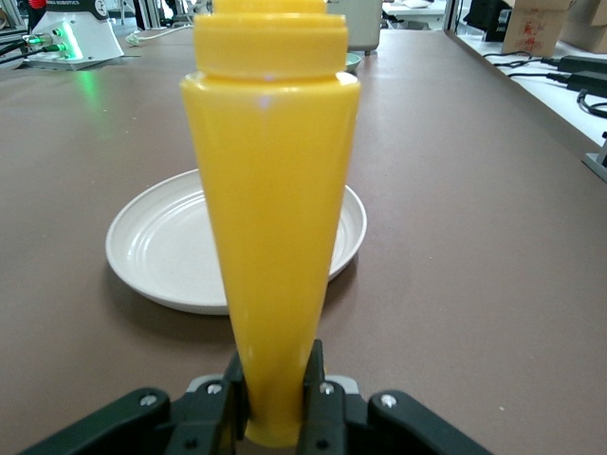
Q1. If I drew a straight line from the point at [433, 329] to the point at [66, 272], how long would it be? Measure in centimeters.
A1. About 27.0 centimeters, straight-line.

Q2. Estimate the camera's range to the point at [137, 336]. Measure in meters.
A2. Maybe 0.228 meters.

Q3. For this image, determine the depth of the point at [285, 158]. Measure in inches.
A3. About 3.1 inches.

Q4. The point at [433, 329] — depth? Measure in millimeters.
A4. Depth: 231 millimeters.

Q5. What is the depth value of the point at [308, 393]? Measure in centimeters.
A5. I'd estimate 11.7 centimeters.

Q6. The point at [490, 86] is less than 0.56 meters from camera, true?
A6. No

